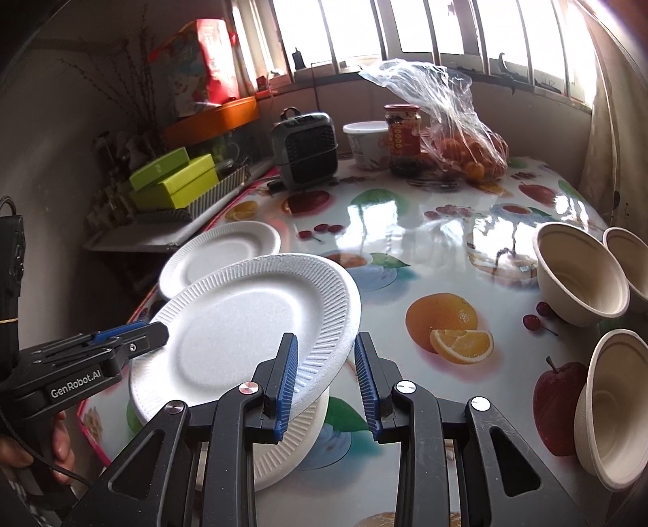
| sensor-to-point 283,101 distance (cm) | 61 |
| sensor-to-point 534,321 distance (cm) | 16 |
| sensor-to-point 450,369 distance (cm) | 16 |
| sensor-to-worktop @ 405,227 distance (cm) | 30 |
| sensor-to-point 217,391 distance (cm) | 13 |
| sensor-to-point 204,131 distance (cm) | 53 |
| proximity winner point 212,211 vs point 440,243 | point 440,243 |
